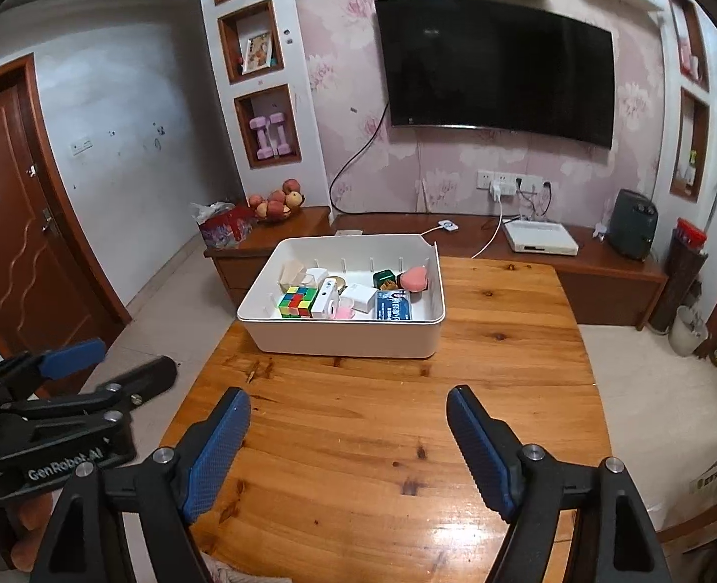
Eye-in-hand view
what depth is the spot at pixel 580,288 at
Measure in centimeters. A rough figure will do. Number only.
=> 112
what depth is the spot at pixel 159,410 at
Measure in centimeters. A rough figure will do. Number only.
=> 115
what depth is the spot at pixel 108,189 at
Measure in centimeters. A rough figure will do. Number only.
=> 148
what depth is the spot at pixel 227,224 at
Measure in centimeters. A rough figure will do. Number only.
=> 117
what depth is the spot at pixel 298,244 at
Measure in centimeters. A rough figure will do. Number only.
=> 63
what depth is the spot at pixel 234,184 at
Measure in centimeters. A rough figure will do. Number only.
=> 285
